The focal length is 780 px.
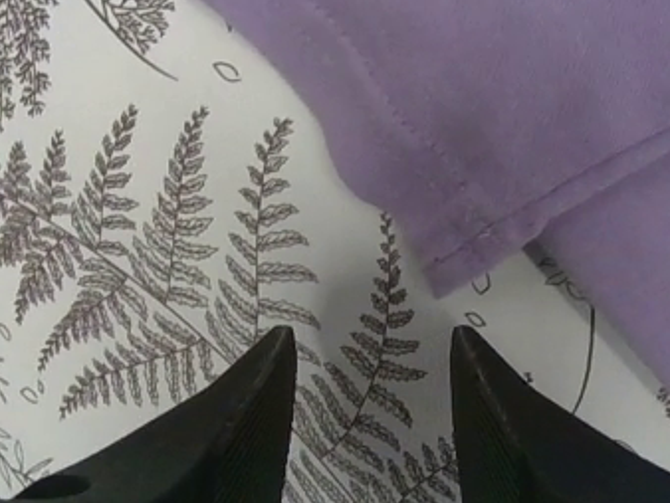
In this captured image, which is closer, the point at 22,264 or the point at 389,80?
the point at 389,80

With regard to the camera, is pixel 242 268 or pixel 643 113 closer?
pixel 643 113

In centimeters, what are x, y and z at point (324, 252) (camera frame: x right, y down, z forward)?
(-0.2, 0.0, 16.3)

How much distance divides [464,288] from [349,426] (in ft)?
0.13

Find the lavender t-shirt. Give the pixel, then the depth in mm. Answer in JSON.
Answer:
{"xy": [633, 2], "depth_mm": 121}

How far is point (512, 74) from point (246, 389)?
6.7cm

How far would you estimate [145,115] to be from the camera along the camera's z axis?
175 millimetres

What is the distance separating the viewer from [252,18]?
6.26 inches

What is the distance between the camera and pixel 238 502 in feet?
0.31

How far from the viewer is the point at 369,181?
6.07 inches

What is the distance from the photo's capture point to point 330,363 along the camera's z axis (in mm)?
165

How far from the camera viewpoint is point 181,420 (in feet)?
0.33

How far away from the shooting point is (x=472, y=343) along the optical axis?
5.31 inches

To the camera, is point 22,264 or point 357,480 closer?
point 357,480

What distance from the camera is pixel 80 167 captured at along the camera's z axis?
0.18 metres

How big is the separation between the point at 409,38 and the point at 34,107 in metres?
0.10

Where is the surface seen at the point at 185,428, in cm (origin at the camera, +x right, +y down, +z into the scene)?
(-1.8, 2.2, 9.7)
